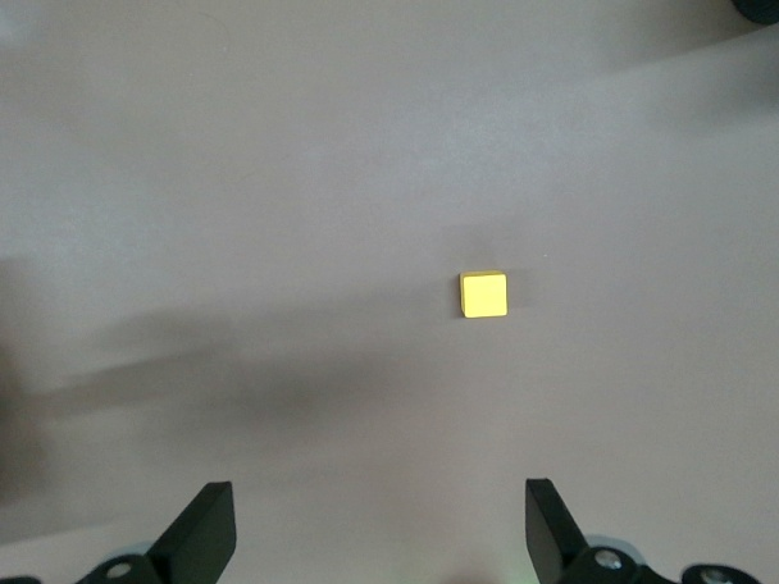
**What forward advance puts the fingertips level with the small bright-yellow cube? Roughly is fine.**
43 centimetres

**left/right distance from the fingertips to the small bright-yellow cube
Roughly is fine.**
10 centimetres to the right

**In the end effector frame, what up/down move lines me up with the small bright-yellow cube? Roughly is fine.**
3 centimetres up

